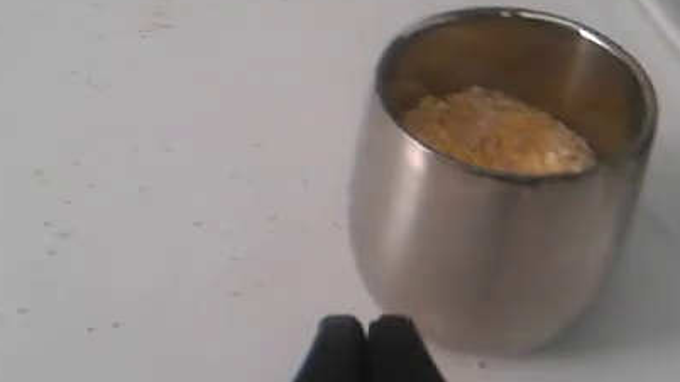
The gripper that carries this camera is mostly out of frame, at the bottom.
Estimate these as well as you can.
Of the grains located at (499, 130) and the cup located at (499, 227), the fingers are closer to the cup.
